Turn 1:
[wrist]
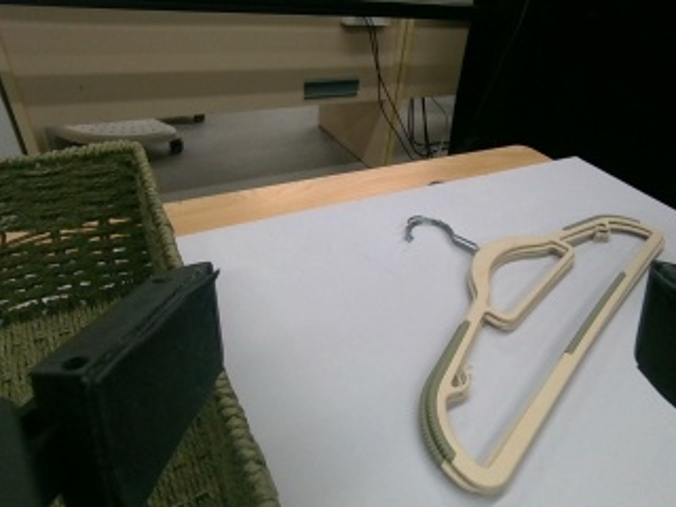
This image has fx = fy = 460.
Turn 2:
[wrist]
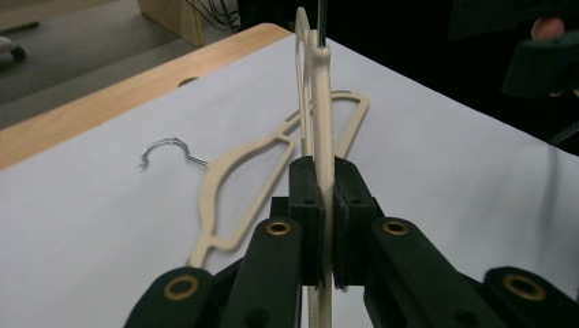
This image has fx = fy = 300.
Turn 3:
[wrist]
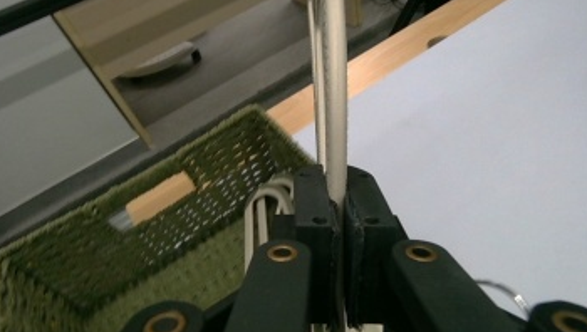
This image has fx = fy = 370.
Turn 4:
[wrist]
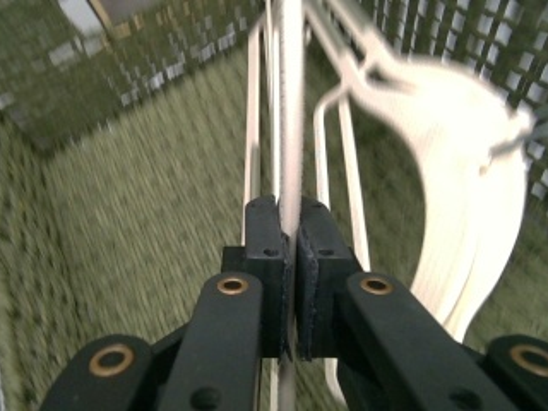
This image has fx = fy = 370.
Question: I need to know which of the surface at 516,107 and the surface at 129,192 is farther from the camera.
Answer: The surface at 129,192

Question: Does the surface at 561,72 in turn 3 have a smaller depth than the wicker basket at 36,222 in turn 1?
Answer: No

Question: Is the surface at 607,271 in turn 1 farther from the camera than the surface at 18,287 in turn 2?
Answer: Yes

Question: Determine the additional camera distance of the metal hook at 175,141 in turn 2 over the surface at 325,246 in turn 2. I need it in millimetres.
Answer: ~265 mm

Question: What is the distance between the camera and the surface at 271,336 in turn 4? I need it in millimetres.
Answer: ~83 mm

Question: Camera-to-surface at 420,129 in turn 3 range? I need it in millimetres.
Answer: ~455 mm

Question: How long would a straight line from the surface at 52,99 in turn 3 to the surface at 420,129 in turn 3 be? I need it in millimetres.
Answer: ~1266 mm

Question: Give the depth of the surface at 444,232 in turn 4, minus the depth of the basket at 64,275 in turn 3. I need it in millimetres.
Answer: -222 mm

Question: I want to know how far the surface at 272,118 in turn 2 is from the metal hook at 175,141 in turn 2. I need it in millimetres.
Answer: ~125 mm

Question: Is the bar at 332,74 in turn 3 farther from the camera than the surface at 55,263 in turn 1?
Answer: No

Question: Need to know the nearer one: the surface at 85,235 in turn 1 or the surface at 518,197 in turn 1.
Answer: The surface at 85,235 in turn 1

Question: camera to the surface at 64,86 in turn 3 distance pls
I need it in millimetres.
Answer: ~1238 mm

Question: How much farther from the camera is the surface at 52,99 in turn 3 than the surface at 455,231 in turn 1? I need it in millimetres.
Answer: 753 mm

